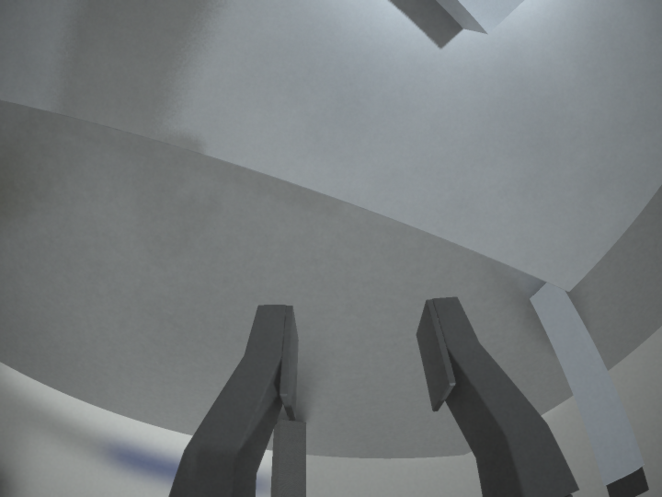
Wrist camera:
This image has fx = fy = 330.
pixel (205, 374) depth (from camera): 228.3 centimetres.
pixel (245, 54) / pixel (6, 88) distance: 20.5 centimetres.
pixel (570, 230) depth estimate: 25.5 centimetres.
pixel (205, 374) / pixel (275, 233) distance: 152.8 centimetres.
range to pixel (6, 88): 14.5 centimetres.
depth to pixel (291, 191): 128.6 centimetres.
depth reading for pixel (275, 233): 141.9 centimetres.
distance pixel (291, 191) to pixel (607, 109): 117.7 centimetres.
